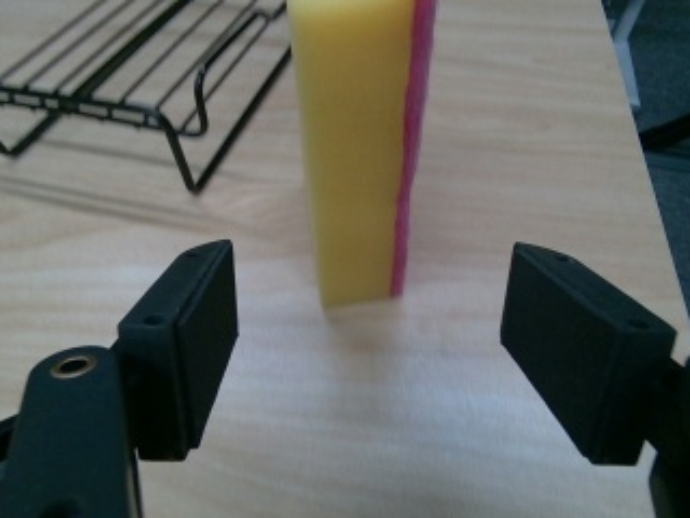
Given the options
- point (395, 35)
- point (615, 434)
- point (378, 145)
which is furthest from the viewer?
point (378, 145)

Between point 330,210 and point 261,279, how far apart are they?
58mm

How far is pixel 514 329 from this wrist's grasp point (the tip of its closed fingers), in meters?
0.033

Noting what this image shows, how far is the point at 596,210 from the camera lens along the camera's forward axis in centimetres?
19.8

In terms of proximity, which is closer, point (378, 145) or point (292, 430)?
point (378, 145)

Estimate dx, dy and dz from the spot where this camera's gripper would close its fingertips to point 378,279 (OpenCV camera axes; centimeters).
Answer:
(0.6, -0.1, 5.0)

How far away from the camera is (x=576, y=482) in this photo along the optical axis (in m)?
0.135

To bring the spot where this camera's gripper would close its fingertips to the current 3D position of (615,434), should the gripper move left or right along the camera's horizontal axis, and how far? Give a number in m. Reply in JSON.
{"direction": "right", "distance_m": 0.038}

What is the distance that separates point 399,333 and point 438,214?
59 millimetres

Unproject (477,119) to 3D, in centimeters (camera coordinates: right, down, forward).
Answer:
(6.6, -7.0, 23.7)

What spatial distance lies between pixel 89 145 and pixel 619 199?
25.2 cm

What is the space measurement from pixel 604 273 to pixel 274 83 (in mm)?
192

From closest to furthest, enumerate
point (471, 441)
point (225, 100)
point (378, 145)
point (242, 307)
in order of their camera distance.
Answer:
1. point (378, 145)
2. point (471, 441)
3. point (242, 307)
4. point (225, 100)

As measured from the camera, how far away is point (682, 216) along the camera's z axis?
1.113 meters

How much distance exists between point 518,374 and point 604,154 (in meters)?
0.124

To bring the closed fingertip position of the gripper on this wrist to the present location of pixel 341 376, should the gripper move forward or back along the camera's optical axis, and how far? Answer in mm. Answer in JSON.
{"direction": "forward", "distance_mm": 43}

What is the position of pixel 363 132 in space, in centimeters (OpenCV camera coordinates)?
(0.4, -3.1, 11.6)

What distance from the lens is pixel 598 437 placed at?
7.6 centimetres

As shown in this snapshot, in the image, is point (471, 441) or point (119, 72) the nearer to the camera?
point (471, 441)

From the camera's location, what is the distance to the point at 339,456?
14.0cm

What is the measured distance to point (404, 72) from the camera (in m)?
0.106

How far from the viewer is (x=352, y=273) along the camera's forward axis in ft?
0.518

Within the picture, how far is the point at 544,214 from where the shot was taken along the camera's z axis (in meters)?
0.197

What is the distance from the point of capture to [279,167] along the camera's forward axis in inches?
8.63

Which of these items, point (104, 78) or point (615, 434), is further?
point (104, 78)

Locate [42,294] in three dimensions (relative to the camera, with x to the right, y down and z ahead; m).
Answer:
(-0.119, 0.014, 0.180)

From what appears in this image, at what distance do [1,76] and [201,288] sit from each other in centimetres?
29.4
